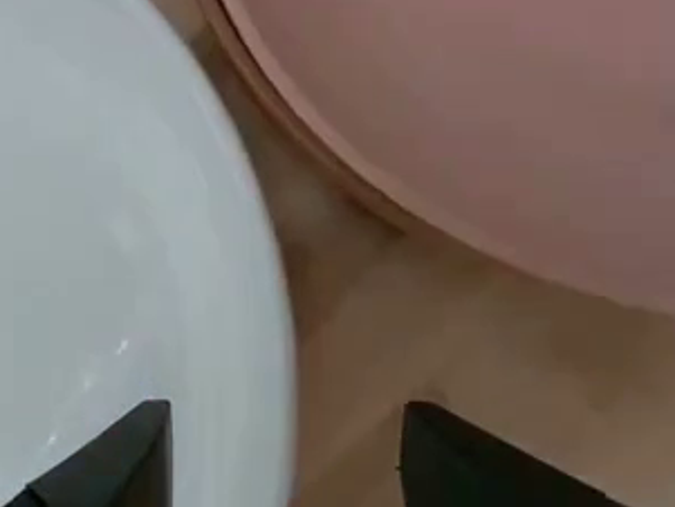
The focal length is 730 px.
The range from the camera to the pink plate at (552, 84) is 16.1 centimeters.
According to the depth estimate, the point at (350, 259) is 16.1 centimeters from the camera.
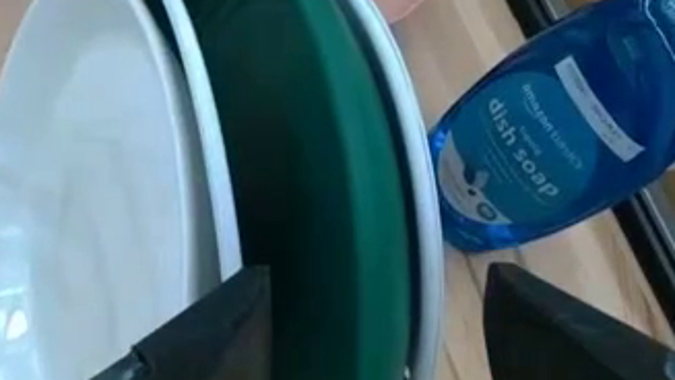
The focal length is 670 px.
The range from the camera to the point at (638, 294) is 50.2 centimeters.
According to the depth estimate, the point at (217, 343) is 7.8 centimeters from the camera.
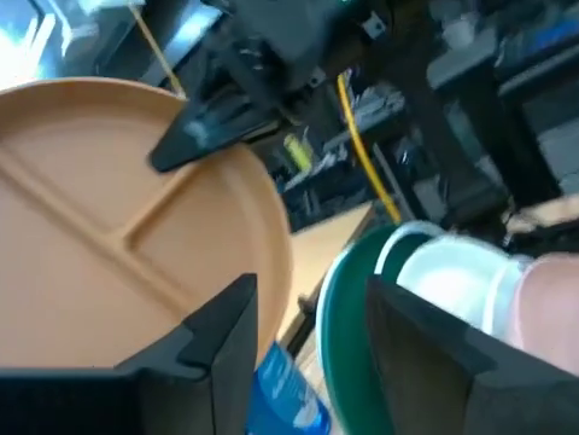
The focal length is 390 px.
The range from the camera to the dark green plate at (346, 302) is 34.1 centimeters.
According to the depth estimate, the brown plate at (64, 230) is 21.0 centimeters from the camera.
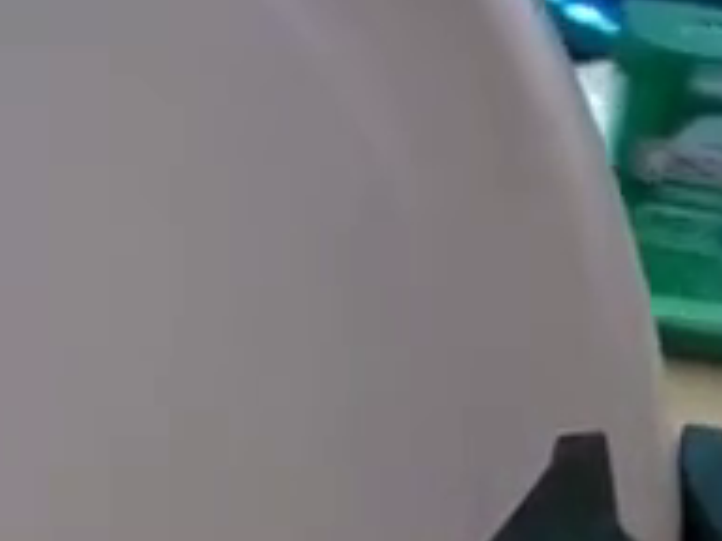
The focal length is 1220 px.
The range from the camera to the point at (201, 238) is 14.7 centimeters.
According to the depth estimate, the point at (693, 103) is 83.2 centimeters from the camera.
